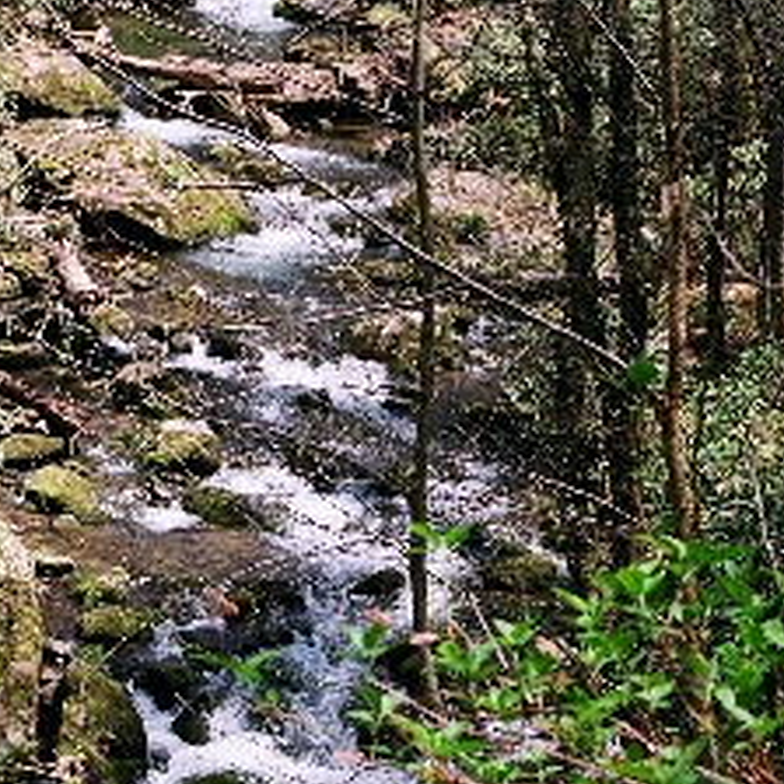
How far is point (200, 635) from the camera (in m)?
9.203
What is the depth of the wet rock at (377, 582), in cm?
955.5
